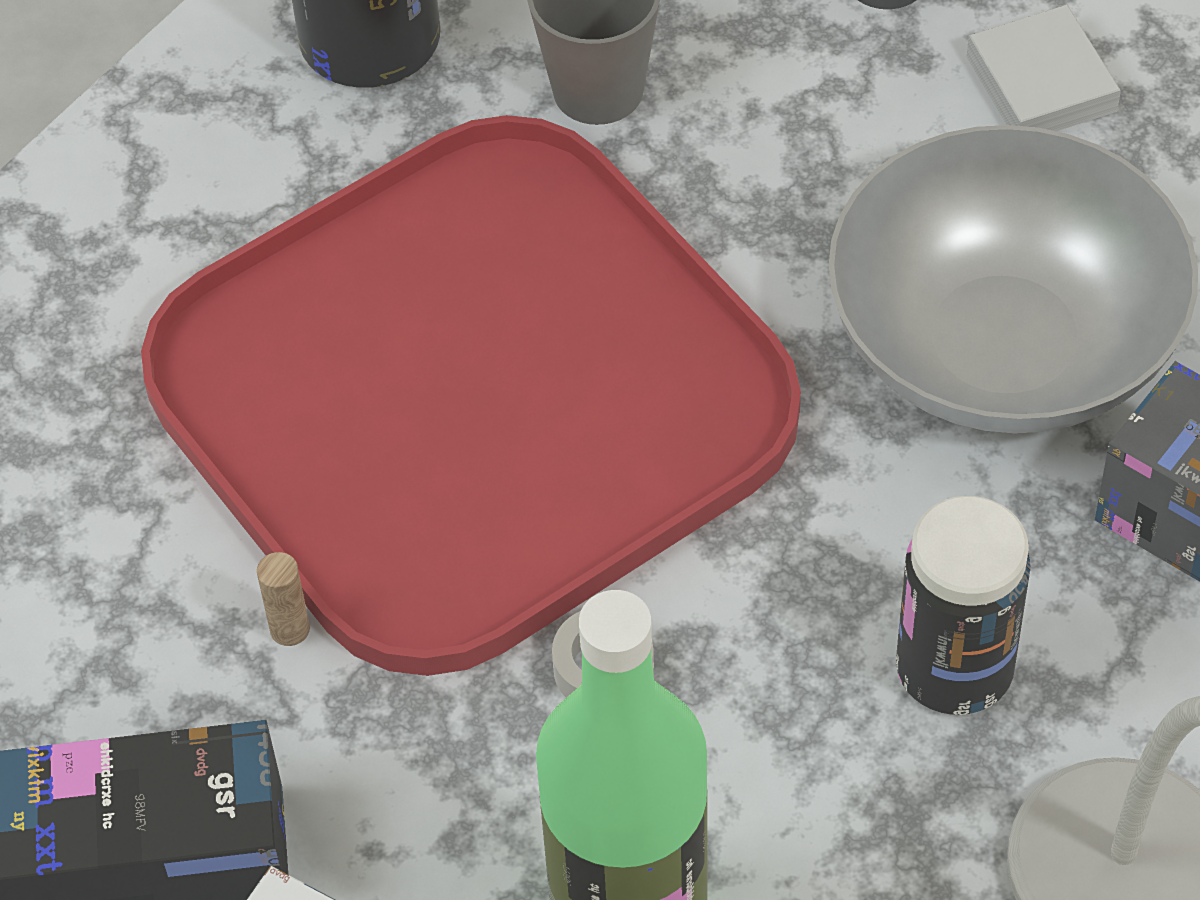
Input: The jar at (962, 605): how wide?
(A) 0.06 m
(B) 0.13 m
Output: A
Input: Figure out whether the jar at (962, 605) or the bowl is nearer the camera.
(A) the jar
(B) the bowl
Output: A
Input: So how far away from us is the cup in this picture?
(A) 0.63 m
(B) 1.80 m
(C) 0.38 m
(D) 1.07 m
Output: B
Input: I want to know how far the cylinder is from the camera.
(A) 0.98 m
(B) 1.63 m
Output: B
